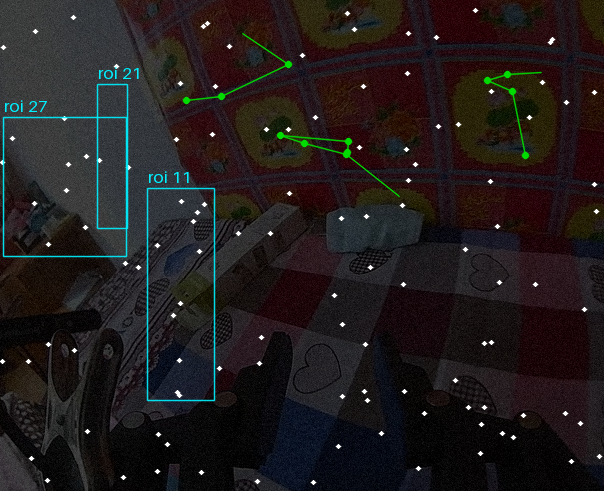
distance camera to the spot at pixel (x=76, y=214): 1.125 m
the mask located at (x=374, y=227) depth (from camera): 0.367 m
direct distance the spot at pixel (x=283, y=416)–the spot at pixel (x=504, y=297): 0.246 m
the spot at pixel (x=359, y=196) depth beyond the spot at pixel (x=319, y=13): 0.152 m
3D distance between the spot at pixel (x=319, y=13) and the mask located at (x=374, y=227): 0.259 m
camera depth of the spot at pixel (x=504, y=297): 0.262 m
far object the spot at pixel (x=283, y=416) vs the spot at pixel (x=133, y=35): the spot at pixel (x=133, y=35)
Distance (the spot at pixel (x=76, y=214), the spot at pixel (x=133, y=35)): 1.066 m
